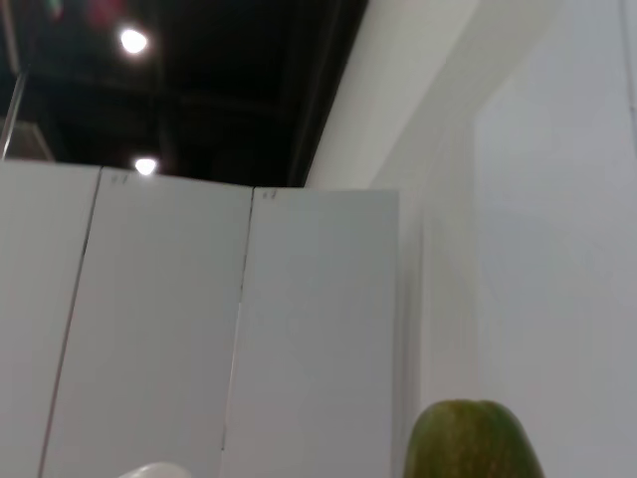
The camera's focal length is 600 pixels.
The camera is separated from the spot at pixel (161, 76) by 4.13 meters.
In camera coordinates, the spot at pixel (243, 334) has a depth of 1.43 meters.
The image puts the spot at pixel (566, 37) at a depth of 0.76 meters.
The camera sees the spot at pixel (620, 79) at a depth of 0.65 meters.
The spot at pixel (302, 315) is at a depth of 1.42 meters.
